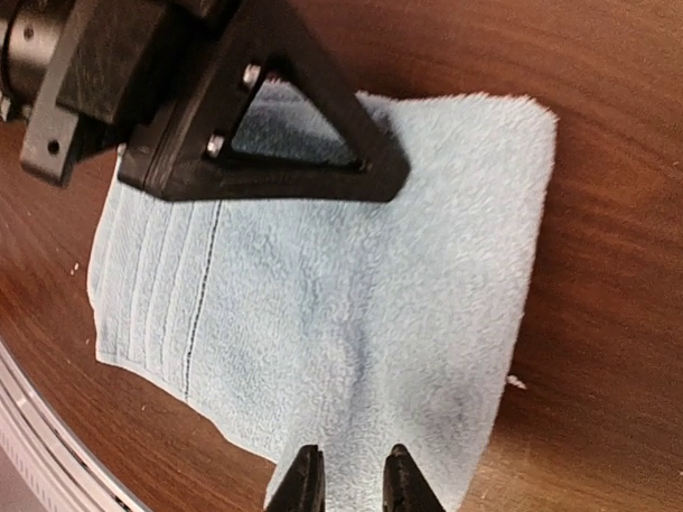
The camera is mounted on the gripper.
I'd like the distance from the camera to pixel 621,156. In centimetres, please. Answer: About 12.3 centimetres.
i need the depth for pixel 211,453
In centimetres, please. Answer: Roughly 17.4 centimetres from the viewpoint.
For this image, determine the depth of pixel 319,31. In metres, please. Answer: Roughly 0.169 metres.
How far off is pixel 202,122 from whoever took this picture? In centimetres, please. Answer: The camera is 8.9 centimetres from pixel 202,122.
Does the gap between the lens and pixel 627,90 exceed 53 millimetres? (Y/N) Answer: Y
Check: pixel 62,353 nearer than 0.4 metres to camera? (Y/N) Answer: Y
